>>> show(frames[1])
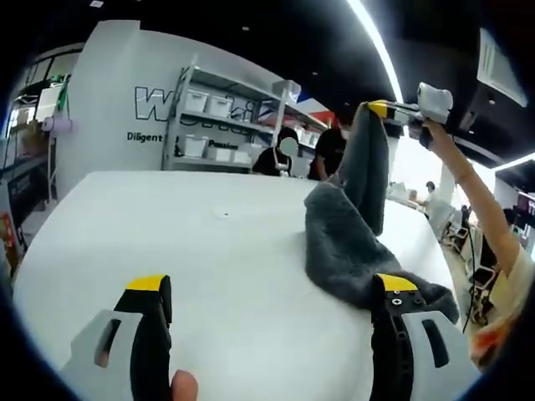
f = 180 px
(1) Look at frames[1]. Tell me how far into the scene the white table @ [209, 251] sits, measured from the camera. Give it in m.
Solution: about 0.27 m
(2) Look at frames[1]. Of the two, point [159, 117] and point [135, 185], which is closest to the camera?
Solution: point [135, 185]
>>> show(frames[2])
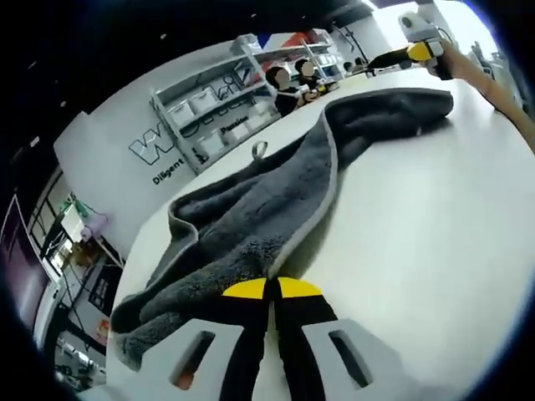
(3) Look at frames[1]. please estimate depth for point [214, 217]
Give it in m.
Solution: about 0.40 m
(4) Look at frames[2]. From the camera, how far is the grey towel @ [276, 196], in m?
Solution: about 0.19 m
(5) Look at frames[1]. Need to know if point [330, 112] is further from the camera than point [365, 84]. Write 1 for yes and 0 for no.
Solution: 1
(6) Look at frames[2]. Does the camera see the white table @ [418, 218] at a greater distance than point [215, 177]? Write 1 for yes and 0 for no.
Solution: 0
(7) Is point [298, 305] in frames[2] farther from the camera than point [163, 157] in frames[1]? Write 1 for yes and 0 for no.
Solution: 0
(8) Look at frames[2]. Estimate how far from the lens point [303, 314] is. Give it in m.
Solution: about 0.07 m
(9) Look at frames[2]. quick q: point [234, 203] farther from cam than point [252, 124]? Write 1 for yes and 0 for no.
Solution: 0
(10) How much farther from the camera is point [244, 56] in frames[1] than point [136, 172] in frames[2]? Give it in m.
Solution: 0.38 m
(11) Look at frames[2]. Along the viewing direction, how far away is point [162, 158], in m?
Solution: about 2.14 m
